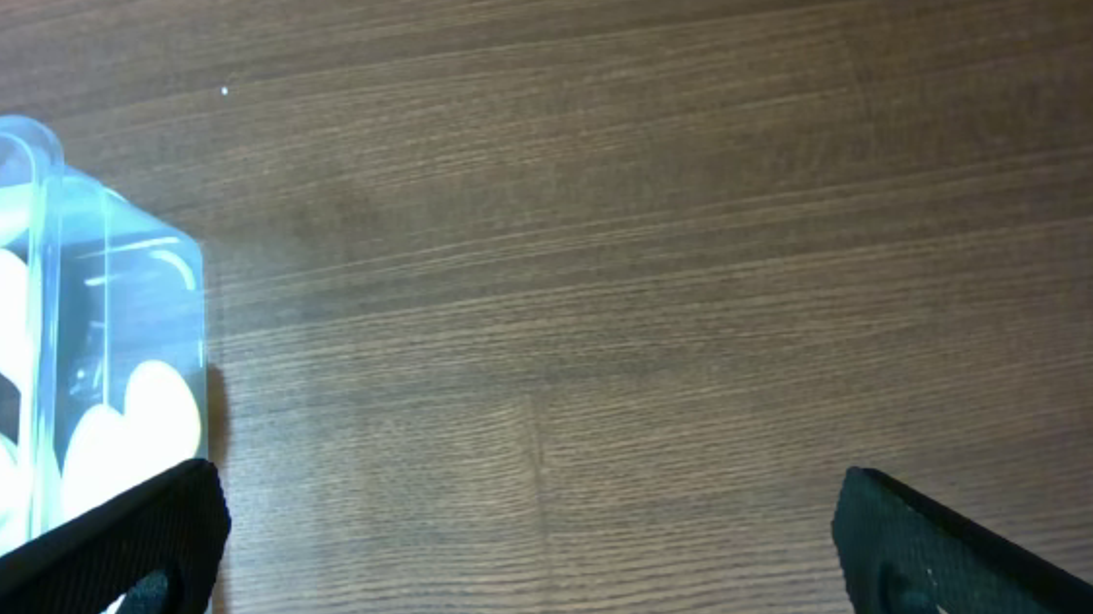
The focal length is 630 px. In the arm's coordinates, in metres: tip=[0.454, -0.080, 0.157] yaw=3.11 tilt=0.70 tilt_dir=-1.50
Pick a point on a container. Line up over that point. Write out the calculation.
Container: at (35, 383)
Where the gripper would land: (568, 457)
Gap right in the image ≈ -0.158 m
Gap up in the image ≈ 0.023 m
Image right, in the arm's axes = (cos(yaw), sin(yaw)) = (cos(3.11), sin(3.11)) = (-1.000, 0.032)
Image up, in the arm's axes = (-sin(yaw), cos(yaw)) = (-0.032, -1.000)
Move = gap right × image right + gap up × image up = -0.158 × (-1.000, 0.032) + 0.023 × (-0.032, -1.000) = (0.157, -0.028) m
New position = tip + move = (0.454, -0.080) + (0.157, -0.028) = (0.611, -0.108) m
Length of the move = √(0.157² + (-0.028)²) = 0.159 m
Lined up to begin with (within 0.02 m)? 0.159 ≥ 0.02, so no
